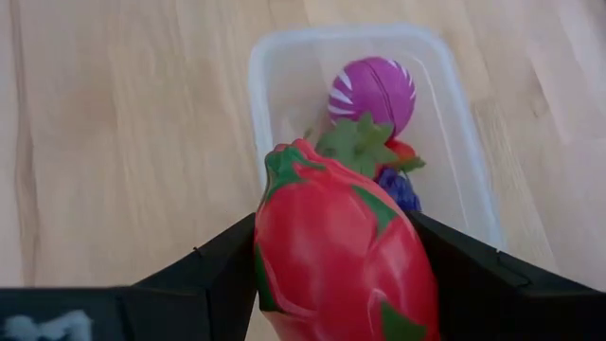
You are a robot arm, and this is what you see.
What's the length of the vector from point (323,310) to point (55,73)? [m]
0.222
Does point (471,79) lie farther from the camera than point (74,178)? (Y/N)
Y.
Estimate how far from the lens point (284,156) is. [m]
0.088
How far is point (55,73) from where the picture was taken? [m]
0.190
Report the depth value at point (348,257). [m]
0.068
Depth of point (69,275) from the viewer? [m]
0.170
